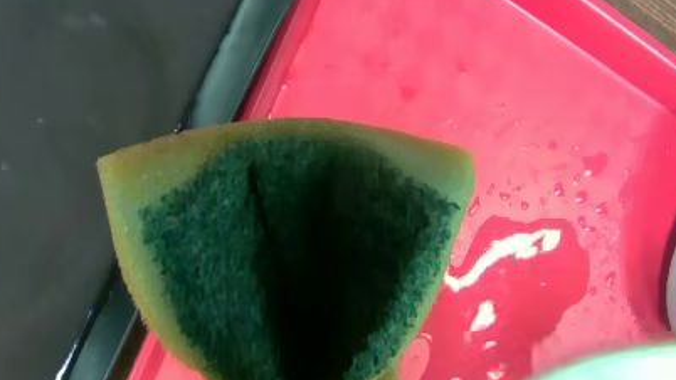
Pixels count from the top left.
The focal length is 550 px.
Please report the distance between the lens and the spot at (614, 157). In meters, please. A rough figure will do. 0.27 m.
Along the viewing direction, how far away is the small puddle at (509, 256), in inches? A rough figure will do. 10 in.
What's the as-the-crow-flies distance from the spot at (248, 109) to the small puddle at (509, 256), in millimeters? 147 mm.
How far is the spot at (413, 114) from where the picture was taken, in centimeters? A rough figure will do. 23 cm.
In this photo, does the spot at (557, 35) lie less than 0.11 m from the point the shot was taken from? No.
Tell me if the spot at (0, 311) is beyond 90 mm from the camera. Yes.
